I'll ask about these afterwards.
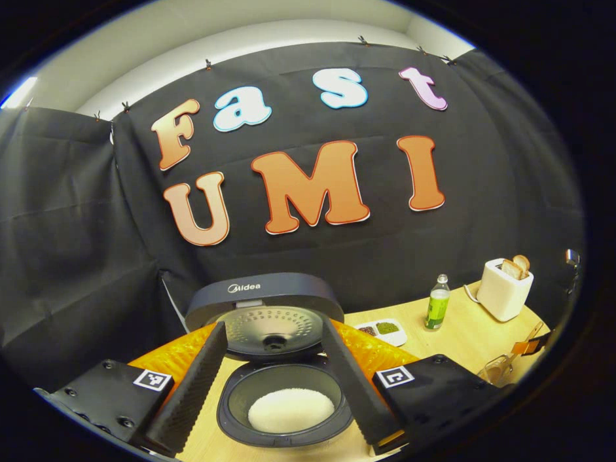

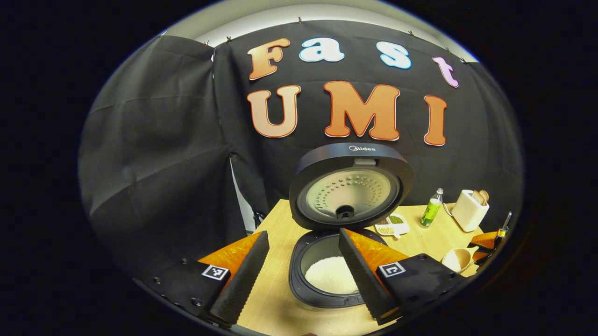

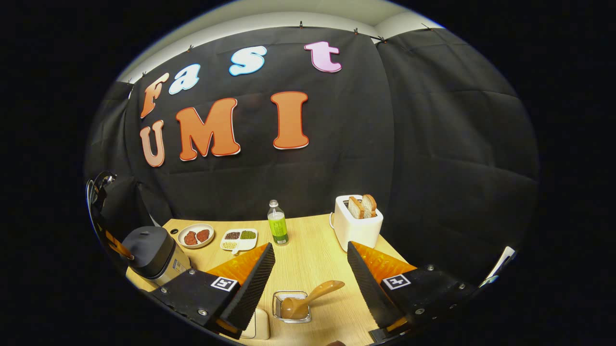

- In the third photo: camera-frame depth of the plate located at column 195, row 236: 533 millimeters
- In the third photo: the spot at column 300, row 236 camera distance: 583 millimeters
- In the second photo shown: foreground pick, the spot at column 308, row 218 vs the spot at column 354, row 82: the spot at column 308, row 218
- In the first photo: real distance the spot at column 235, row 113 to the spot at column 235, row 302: 796 millimeters
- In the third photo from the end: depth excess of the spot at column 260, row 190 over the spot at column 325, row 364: 382 millimeters
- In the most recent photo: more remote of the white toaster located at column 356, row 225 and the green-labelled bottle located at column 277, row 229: the green-labelled bottle
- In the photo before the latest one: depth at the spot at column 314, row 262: 328 millimeters
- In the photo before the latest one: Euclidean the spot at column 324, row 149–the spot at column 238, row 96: 885 millimeters
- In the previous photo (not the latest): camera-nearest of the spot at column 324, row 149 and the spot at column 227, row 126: the spot at column 324, row 149
